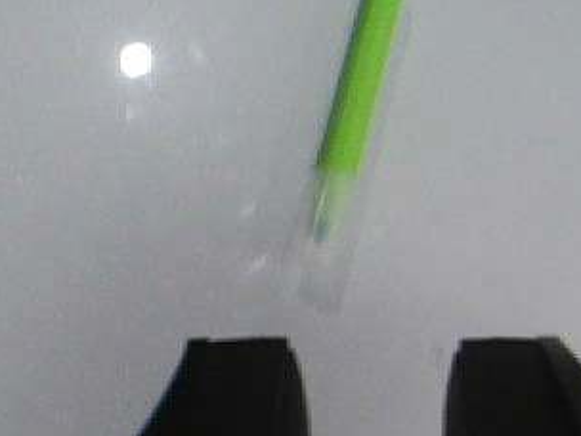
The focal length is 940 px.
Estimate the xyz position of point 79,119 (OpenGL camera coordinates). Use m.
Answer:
(-0.078, 0.037, -0.355)

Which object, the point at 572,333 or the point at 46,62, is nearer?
the point at 572,333

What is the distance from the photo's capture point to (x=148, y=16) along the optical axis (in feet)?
1.217

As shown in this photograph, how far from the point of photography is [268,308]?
0.326 meters

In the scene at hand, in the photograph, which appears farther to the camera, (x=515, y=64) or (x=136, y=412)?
(x=515, y=64)

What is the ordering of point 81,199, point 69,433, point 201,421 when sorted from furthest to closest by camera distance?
point 81,199 > point 69,433 > point 201,421

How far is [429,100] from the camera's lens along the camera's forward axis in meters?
0.354

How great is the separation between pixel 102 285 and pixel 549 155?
0.168m

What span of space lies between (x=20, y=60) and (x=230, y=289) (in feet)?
0.405

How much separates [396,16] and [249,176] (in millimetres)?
87

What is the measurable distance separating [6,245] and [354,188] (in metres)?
0.123

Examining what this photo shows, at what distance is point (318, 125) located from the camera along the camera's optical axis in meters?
0.352

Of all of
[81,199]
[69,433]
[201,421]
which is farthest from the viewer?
[81,199]

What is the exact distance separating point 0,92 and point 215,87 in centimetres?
7.9

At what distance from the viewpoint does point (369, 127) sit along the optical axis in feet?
1.152

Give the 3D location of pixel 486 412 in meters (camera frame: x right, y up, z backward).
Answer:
(0.021, -0.020, -0.100)

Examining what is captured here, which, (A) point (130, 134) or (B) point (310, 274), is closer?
(B) point (310, 274)

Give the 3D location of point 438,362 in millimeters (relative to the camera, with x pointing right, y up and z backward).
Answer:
(50, -48, -318)

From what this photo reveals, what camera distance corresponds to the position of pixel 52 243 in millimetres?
337

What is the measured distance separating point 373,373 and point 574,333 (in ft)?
0.231

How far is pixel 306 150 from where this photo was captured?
13.70 inches

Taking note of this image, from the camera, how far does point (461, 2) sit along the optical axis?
0.370 metres

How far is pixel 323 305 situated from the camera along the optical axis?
0.326 meters
